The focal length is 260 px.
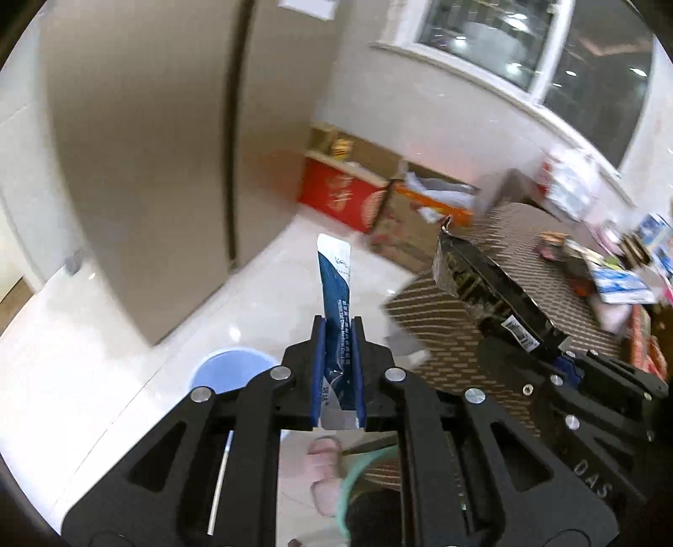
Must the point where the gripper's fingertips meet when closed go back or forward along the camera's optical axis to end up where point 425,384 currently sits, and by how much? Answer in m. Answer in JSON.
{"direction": "back", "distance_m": 0.060}

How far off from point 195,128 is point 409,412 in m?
0.631

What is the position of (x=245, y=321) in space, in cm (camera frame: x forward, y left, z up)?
(84.9, 32.3, -21.1)

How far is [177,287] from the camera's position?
676 mm

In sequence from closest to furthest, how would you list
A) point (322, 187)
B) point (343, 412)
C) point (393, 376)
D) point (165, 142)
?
point (393, 376) < point (343, 412) < point (165, 142) < point (322, 187)

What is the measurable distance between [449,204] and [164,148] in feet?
3.351

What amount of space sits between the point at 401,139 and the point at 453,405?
4.283ft

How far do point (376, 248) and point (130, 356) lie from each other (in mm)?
1142

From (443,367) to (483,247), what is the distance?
5.33 inches

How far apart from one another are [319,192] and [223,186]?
0.669m

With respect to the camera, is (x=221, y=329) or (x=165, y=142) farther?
(x=221, y=329)

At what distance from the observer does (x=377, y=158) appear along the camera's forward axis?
4.128 feet

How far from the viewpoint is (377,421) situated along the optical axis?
0.210ft

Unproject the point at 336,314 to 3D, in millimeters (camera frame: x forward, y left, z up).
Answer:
(122, 1, -25)

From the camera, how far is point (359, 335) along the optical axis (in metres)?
0.103

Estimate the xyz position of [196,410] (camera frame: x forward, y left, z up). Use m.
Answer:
(0.056, 0.040, -0.042)

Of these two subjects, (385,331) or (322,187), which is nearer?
(385,331)

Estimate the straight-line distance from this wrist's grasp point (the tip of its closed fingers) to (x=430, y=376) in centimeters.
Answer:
16.6

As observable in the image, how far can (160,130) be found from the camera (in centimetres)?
38.3

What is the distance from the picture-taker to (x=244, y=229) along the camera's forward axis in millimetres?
883

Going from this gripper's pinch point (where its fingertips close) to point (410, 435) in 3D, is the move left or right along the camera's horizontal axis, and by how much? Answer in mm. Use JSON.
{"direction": "right", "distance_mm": 18}

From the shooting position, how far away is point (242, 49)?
43.2 centimetres

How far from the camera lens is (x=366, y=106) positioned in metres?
1.141

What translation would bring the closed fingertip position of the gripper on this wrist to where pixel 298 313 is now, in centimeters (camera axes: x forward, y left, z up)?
(80.0, 14.7, -15.7)

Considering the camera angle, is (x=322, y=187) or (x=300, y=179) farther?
(x=322, y=187)

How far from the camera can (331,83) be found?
1.130 m

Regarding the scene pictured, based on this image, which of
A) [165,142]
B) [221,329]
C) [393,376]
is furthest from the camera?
[221,329]
